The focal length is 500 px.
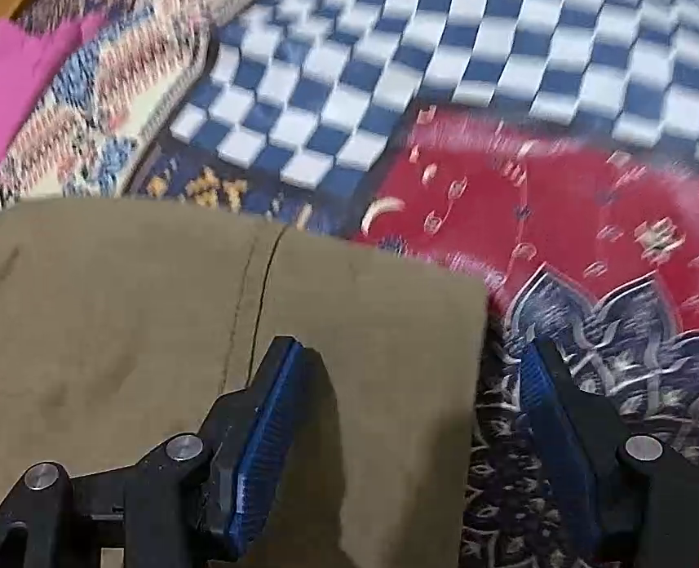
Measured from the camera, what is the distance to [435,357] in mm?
127

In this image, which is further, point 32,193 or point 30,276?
point 32,193

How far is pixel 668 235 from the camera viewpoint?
0.427 feet

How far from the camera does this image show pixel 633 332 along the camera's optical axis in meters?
0.128

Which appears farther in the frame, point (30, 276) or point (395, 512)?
point (30, 276)

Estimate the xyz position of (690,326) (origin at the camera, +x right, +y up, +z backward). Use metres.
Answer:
(0.098, -0.015, -0.122)

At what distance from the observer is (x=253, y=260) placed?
0.142m

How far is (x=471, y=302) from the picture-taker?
13.1 cm

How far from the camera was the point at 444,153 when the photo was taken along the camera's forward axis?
0.534 ft

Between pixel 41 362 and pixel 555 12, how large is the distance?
0.223 m

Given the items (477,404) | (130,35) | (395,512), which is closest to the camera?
(395,512)

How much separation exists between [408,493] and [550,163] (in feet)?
0.356

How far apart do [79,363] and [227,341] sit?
0.052 m

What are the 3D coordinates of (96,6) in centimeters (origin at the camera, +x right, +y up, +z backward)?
(-24.7, 24.8, -37.6)

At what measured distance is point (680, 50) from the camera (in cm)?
14.0

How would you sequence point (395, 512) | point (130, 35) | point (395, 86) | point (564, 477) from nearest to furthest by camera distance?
point (564, 477)
point (395, 512)
point (395, 86)
point (130, 35)

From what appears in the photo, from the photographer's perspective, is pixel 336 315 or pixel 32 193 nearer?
pixel 336 315

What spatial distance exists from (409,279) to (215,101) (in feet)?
0.375

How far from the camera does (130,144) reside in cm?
19.5

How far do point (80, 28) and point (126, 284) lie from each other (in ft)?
0.948

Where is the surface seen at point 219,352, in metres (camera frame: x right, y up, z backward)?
(-0.035, -0.019, -0.133)

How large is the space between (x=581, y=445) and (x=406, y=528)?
55 mm

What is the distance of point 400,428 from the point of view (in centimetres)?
12.2
